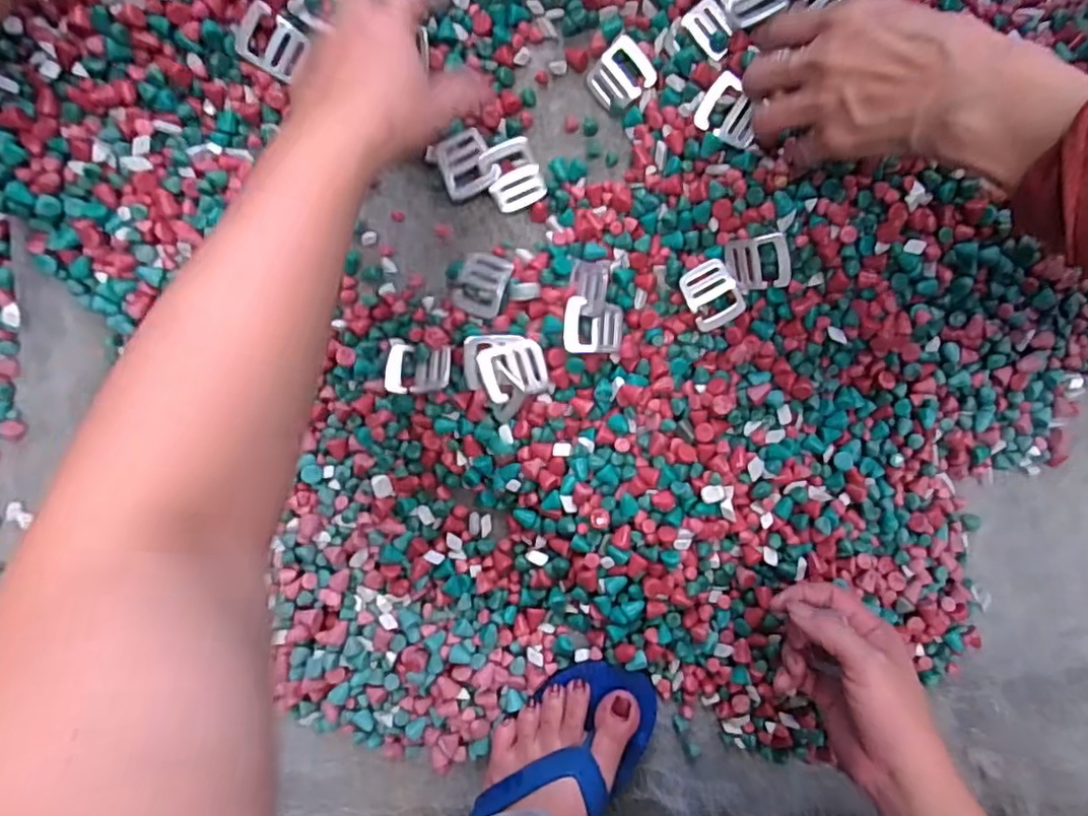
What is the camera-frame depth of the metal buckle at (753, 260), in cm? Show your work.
Edge pixels: (725, 262), (791, 262)
Physical size across the line of sight ≈ 4.5 cm
Size in the image = 791 - 725 = 66 px
Focal length ≈ 660 px
Distance = focal length * physical size / size in the image = 660 * 4.5 / 66 = 45.0 cm
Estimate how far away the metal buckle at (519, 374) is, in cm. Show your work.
Edge pixels: (478, 377), (544, 357)
Physical size across the line of sight ≈ 4.8 cm
Size in the image = sqrt((544 - 478)^2 + (377 - 357)^2) = 69 px
Distance = focal length * physical size / size in the image = 660 * 4.8 / 69 = 45.9 cm
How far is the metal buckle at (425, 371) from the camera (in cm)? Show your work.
Edge pixels: (384, 366), (450, 366)
Physical size across the line of sight ≈ 4.7 cm
Size in the image = 450 - 384 = 66 px
Distance = focal length * physical size / size in the image = 660 * 4.7 / 66 = 47.0 cm
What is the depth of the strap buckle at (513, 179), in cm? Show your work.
Edge pixels: (498, 143), (526, 208)
Physical size across the line of sight ≈ 5.0 cm
Size in the image = sqrt((526 - 498)^2 + (208 - 143)^2) = 71 px
Distance = focal length * physical size / size in the image = 660 * 5.0 / 71 = 46.5 cm
